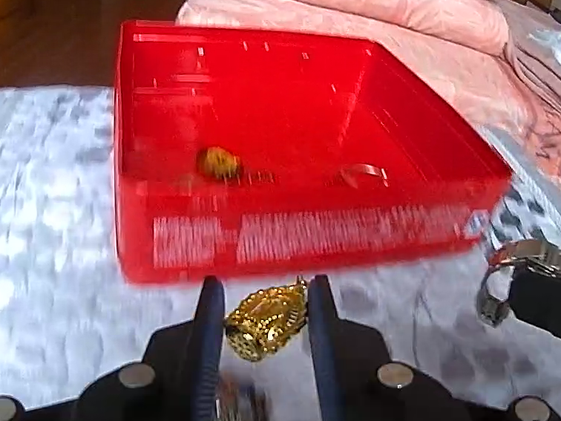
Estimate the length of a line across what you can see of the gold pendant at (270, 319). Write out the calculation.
Physical size ≈ 1.7 cm
Opposite edges: (256, 292), (284, 345)
Size in the image = sqrt((284 - 256)^2 + (345 - 292)^2) = 60 px
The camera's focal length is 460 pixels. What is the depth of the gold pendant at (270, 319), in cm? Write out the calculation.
Distance = focal length * physical size / size in the image = 460 * 1.7 / 60 = 13.0 cm
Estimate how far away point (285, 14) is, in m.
0.830
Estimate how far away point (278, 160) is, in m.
0.347
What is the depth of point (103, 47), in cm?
161.0
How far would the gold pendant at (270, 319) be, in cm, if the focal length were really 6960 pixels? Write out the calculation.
Distance = focal length * physical size / size in the image = 6960 * 1.7 / 60 = 197.2 cm
